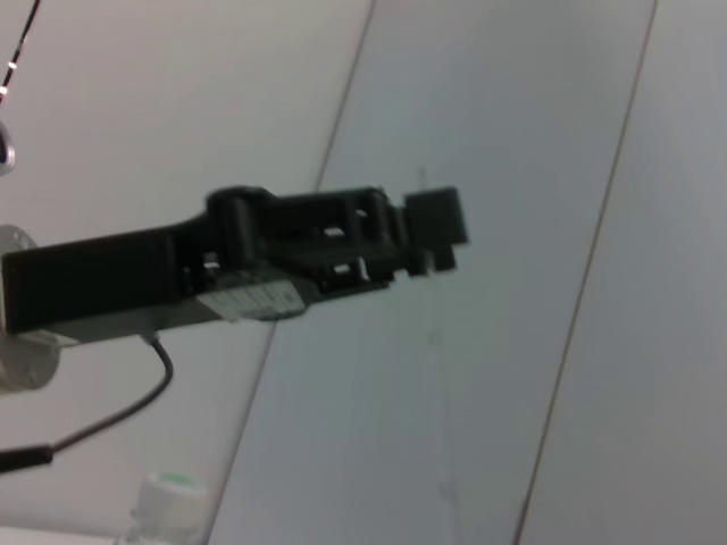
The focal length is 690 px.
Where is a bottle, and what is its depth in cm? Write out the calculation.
Position in the image: (170, 511)
Edges: (134, 509), (206, 509)
Apparent span = 206 - 134 = 72 px
True span: about 3.3 cm
Distance = focal length * true span / apparent span = 690 * 3.3 / 72 = 31.6 cm
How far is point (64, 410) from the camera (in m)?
0.731
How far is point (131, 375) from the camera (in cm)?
76.5
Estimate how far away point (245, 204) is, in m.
0.142
